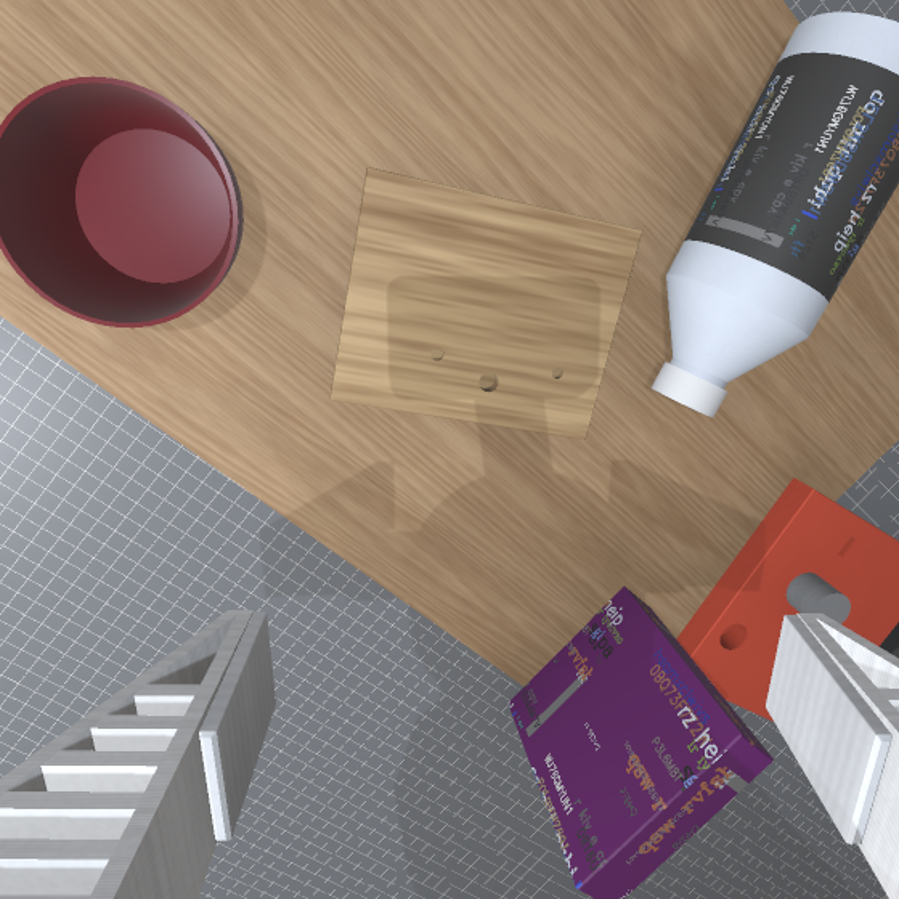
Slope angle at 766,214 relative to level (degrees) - 43 degrees
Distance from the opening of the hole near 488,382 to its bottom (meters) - 0.008 m
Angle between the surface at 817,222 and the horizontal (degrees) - 10 degrees
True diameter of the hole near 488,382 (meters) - 0.009 m
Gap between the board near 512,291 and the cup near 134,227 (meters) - 0.046 m
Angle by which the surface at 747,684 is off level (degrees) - 0 degrees
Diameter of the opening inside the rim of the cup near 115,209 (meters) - 0.074 m
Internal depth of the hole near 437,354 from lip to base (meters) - 0.003 m
